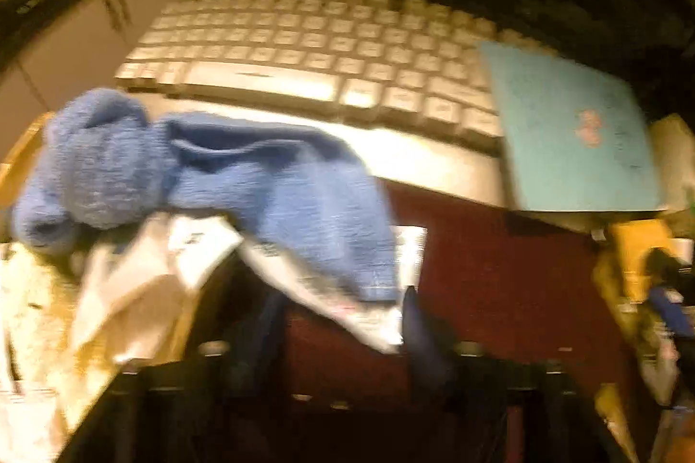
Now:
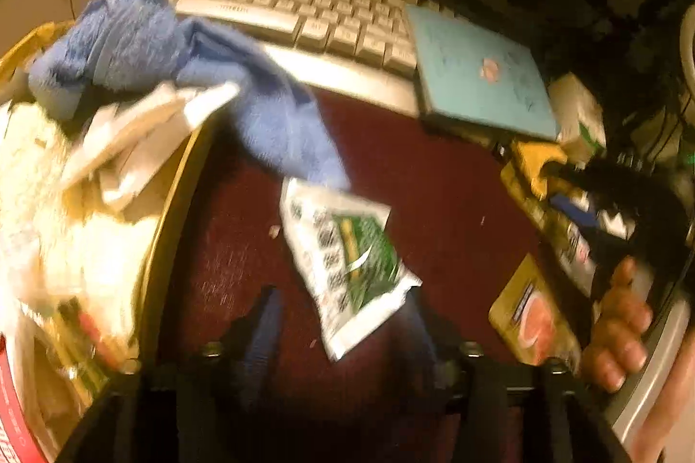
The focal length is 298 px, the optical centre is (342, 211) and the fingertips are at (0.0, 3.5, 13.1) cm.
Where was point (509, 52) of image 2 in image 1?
[608, 96]
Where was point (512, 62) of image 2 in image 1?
[611, 109]
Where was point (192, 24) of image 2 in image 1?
[170, 129]
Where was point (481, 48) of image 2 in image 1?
[576, 95]
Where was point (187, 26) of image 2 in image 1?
[163, 133]
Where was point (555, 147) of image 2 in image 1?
[659, 224]
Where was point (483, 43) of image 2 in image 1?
[577, 88]
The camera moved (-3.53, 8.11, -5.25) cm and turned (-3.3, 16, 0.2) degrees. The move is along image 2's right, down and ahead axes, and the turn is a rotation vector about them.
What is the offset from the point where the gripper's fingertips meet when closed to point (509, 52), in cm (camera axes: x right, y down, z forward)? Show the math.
In image 1: (608, 96)
Lens distortion: too large to triangulate
Depth: about 22.0 cm
Right of the camera: about 15.8 cm
Down from the camera: about -15.1 cm
From the fingertips = (right, down, depth) - fingertips = (15.8, -15.1, 22.0) - (0.0, 3.5, 13.1) = (15.8, -18.6, 8.9) cm
Between the fingers? no
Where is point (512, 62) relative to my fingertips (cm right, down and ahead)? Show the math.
In image 1: (611, 109)
Lens distortion: too large to triangulate
Depth: about 21.8 cm
Right of the camera: about 15.8 cm
Down from the camera: about -13.9 cm
From the fingertips = (right, down, depth) - fingertips = (15.8, -13.9, 21.8) - (0.0, 3.5, 13.1) = (15.8, -17.4, 8.7) cm
Between the fingers? no
